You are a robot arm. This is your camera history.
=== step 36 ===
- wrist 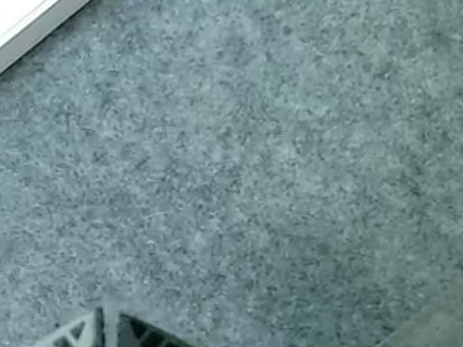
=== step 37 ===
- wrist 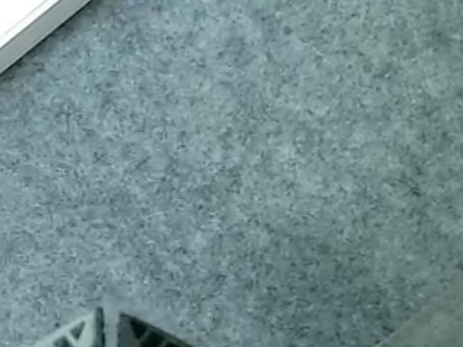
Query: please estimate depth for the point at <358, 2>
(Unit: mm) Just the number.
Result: 249
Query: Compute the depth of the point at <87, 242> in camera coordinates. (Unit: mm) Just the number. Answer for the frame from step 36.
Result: 229
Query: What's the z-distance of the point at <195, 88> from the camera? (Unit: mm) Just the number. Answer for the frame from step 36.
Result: 240
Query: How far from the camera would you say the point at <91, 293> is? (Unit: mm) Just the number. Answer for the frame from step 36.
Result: 228
